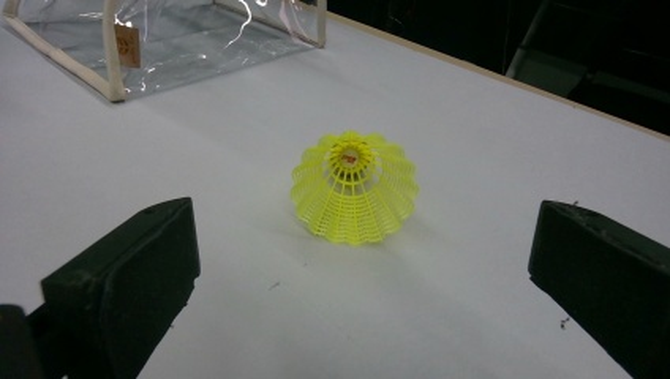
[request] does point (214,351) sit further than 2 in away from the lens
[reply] Yes.
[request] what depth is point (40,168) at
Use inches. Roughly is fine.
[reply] Around 8 in.
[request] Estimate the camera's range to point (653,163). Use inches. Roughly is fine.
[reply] Around 12 in.
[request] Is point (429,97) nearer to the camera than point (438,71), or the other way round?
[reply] Point (429,97).
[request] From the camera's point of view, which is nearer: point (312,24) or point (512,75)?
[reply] Point (312,24).
